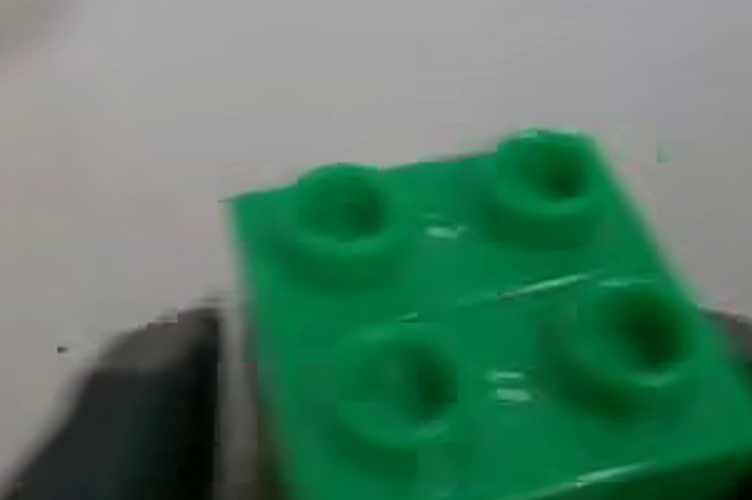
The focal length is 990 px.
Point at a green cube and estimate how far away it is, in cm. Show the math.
Location: (500, 401)
Edges: (276, 459), (743, 373)
Size in the image = sqrt((743 - 276)^2 + (459 - 373)^2) = 475 px
True size: about 3.5 cm
Distance from the camera = focal length * true size / size in the image = 990 * 3.5 / 475 = 7.3 cm
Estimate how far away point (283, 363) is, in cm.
7.4
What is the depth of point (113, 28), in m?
0.15
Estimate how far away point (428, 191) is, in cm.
8.3
